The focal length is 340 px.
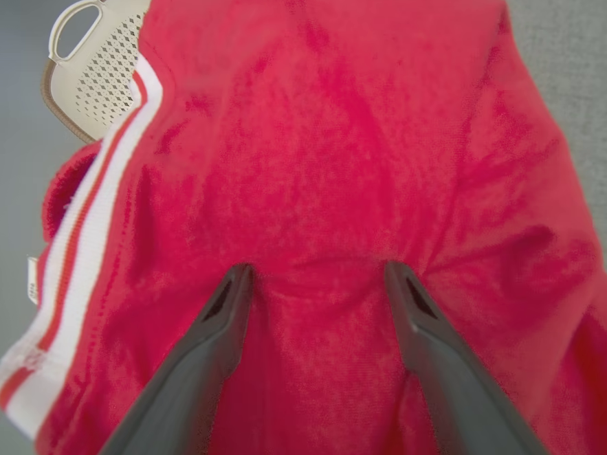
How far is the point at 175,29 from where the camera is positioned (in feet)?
0.51

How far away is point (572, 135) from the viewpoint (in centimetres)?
11.4

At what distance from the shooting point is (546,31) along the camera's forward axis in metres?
0.13

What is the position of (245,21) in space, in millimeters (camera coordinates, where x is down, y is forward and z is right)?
(-87, 147, -23)

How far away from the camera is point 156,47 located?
157 millimetres

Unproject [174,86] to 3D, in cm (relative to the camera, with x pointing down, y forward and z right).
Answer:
(-6.0, 15.0, -5.4)

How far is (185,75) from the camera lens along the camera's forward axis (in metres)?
0.15

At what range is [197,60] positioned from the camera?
0.15 m

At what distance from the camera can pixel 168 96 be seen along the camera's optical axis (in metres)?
0.15

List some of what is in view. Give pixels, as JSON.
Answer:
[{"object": "red garment", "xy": [335, 158]}, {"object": "cream perforated basket", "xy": [95, 60]}]

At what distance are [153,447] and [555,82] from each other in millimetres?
166

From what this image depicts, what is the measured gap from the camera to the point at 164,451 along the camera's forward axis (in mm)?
56
